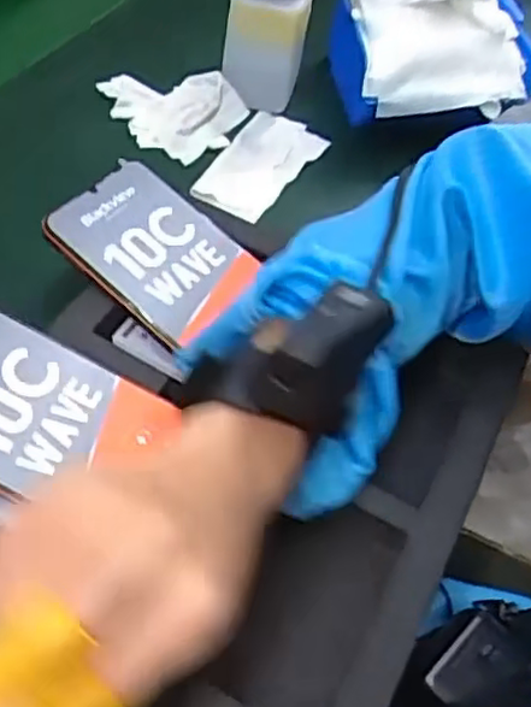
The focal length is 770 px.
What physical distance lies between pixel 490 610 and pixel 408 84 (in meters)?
0.328

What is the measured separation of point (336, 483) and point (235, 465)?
0.065 metres

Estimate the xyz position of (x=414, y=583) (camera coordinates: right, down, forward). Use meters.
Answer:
(0.063, 0.098, 0.335)

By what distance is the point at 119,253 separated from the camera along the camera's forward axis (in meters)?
0.406

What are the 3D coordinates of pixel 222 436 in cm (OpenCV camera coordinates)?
(-1.7, 3.2, 29.6)

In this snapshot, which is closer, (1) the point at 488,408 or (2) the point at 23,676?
(2) the point at 23,676

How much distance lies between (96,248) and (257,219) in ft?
0.402

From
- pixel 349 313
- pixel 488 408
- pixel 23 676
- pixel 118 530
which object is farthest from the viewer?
pixel 488 408

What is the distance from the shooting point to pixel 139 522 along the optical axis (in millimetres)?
239

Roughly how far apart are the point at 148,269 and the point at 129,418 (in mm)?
90

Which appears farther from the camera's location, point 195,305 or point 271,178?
point 271,178

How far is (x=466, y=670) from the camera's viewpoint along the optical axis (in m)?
0.387

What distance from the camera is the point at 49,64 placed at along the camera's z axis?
1.852ft

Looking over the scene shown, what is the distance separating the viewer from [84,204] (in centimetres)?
41.2

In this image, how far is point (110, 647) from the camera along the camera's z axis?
21.8 cm

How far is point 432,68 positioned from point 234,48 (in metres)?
0.132

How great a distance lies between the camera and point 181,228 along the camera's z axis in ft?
1.389

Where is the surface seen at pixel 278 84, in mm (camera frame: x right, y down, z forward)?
(8, -189, 546)

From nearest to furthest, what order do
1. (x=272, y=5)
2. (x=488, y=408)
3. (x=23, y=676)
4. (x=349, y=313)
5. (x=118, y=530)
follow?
1. (x=23, y=676)
2. (x=118, y=530)
3. (x=349, y=313)
4. (x=488, y=408)
5. (x=272, y=5)

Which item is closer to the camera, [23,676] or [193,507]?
[23,676]

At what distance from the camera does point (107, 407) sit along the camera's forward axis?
1.168ft

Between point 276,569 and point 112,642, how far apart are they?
132mm

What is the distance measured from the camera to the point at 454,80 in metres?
0.518
